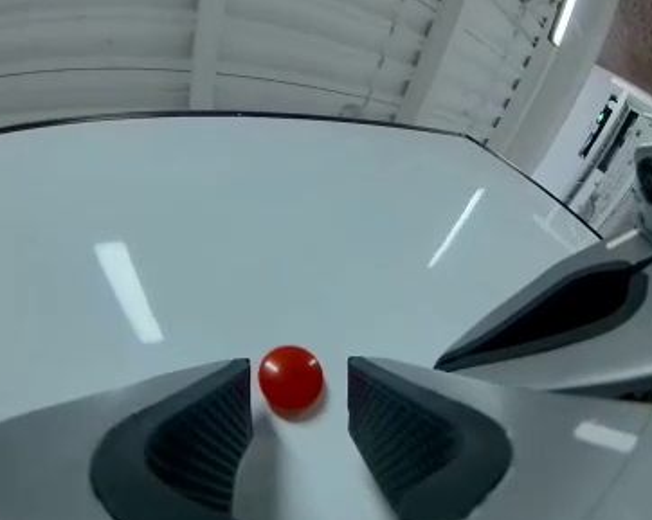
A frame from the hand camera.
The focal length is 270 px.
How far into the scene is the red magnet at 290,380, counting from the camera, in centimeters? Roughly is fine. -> 11 centimeters
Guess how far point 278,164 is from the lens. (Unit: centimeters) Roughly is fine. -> 26 centimeters
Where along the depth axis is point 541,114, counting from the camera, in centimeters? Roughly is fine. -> 247 centimeters
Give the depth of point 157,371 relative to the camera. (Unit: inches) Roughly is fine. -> 4 inches
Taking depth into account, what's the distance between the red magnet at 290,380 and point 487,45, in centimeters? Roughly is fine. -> 288 centimeters
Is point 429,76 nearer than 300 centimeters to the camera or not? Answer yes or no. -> Yes
